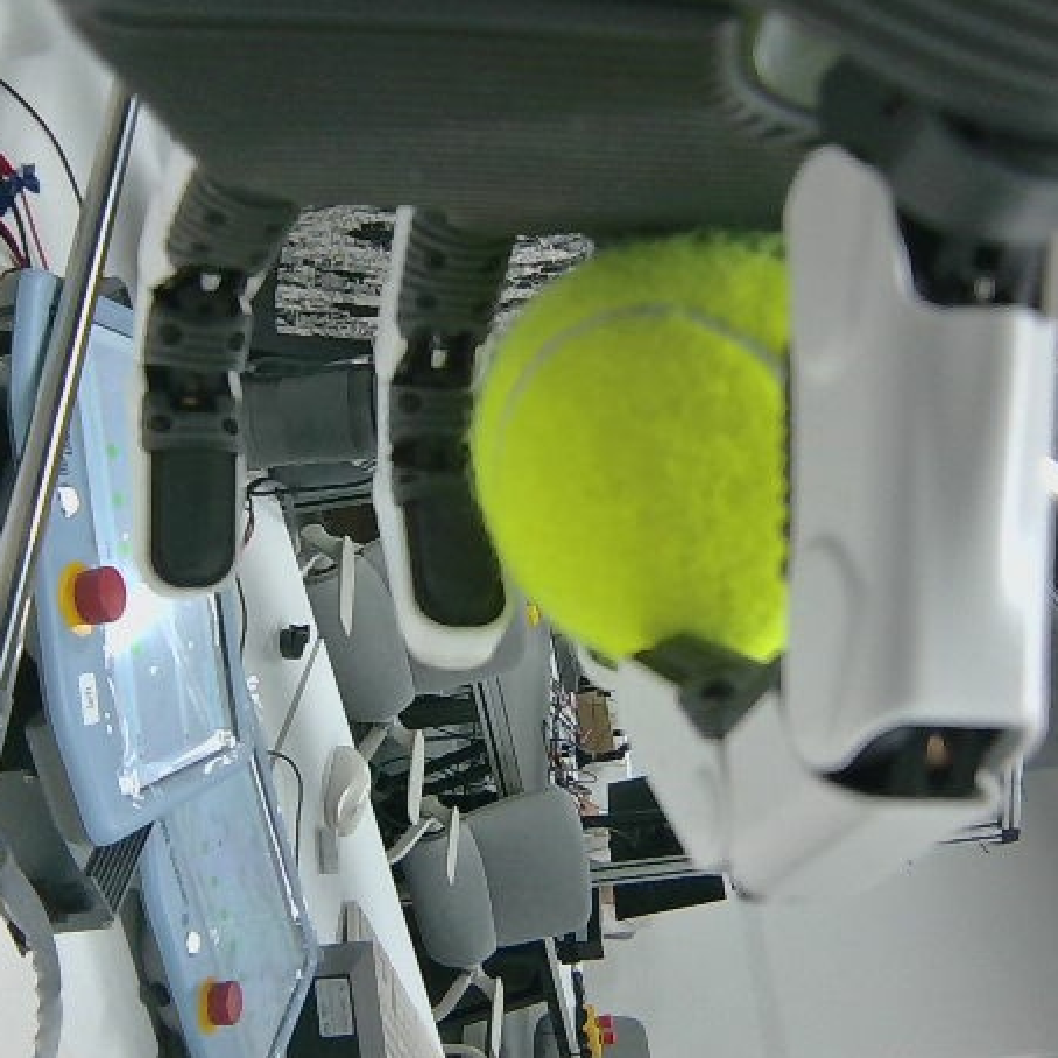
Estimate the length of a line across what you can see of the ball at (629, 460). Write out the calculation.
Real size ≈ 4.3 cm
Opposite edges: (629, 245), (629, 660)
Size in pixels = 660 - 245 = 415 px
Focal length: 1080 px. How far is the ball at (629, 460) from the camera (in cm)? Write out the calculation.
Depth = focal length · real size / size in pixels = 1080 · 4.3 / 415 = 11.2 cm
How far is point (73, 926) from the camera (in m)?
0.64
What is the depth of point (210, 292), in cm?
17.4
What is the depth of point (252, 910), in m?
0.87
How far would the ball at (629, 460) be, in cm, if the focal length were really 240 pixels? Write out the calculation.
Depth = focal length · real size / size in pixels = 240 · 4.3 / 415 = 2.5 cm
